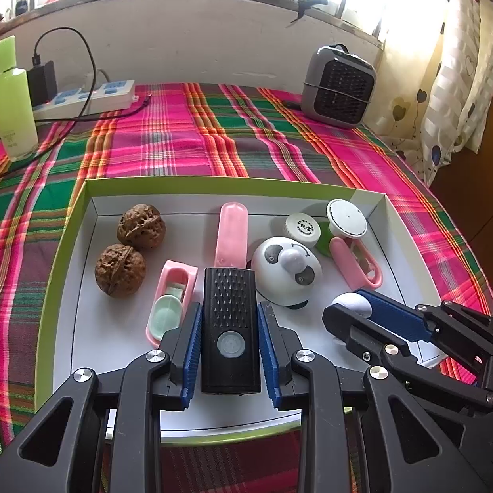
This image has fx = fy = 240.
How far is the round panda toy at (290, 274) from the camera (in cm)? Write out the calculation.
Real span ≈ 4.1 cm
Edge pixels: (252, 256), (313, 286)
Span in pixels = √((313 − 252)² + (286 − 256)²) = 68 px
Depth = focal length × real span ÷ span in pixels = 240 × 4.1 ÷ 68 = 14.5 cm
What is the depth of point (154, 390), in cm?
6.6
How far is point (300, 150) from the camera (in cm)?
26.2
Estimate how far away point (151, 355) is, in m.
0.078
